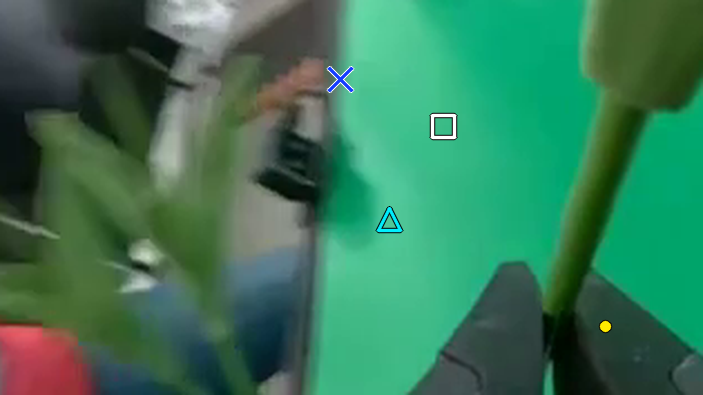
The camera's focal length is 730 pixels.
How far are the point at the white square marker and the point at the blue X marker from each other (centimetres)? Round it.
15 cm
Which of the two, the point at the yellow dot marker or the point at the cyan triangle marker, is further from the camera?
the point at the cyan triangle marker
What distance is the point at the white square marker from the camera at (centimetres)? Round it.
49 cm
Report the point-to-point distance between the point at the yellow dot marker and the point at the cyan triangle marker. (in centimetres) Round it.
41 cm
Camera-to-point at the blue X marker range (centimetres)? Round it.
62 cm
